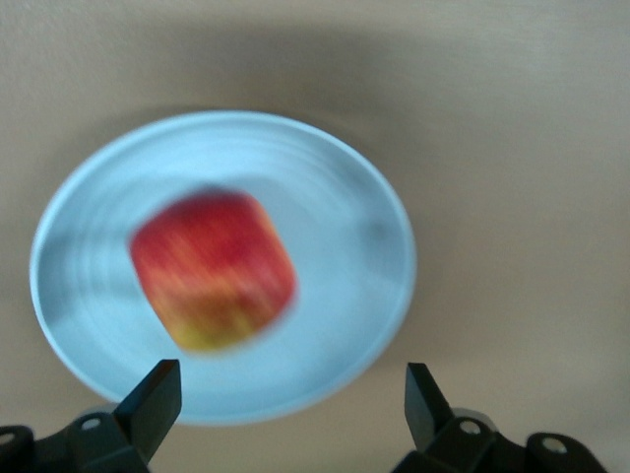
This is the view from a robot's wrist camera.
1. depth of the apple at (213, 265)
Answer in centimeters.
That's 19.4cm.
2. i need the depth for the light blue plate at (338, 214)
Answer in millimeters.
That's 221mm.
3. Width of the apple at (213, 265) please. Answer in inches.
About 3.0in.
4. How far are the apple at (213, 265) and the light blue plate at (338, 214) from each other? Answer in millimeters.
I get 76mm.
